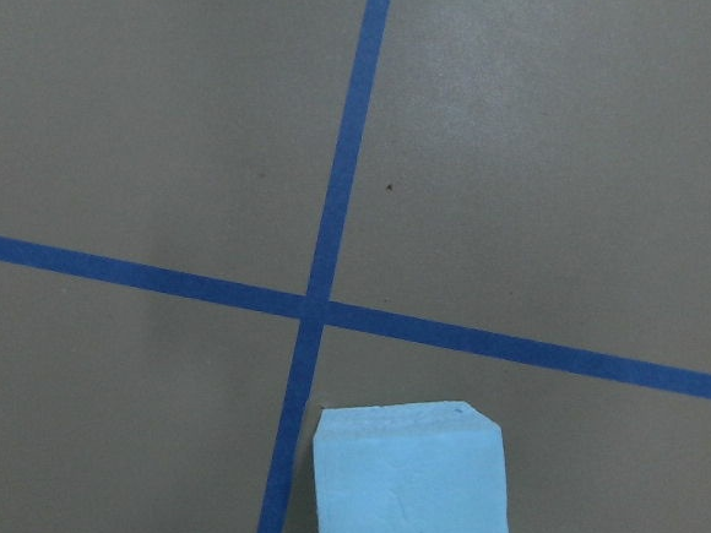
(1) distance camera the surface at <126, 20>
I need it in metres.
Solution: 0.238
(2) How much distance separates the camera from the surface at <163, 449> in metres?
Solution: 0.225
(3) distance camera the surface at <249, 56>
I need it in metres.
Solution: 0.237
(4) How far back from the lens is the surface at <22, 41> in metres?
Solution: 0.237
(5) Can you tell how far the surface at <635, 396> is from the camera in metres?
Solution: 0.229
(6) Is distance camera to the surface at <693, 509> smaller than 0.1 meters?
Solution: No.
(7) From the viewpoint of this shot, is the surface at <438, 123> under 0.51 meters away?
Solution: Yes.
